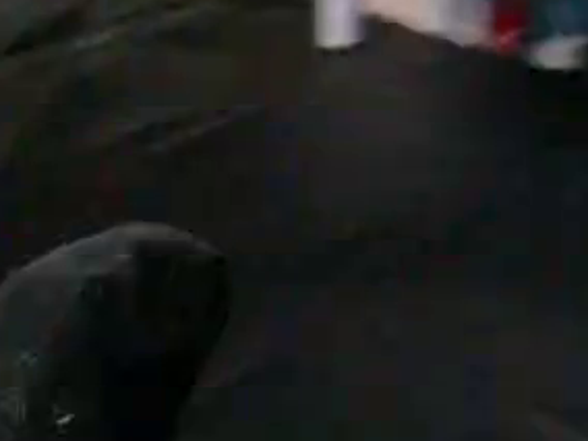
front-most of the spot at pixel <46, 332>, the spot at pixel <334, 32> - The spot at pixel <46, 332>
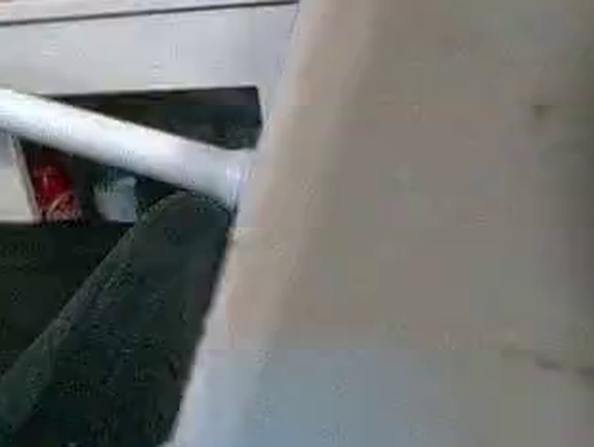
front-most of the spot at pixel <125, 98>, the spot at pixel <20, 333> - The spot at pixel <20, 333>
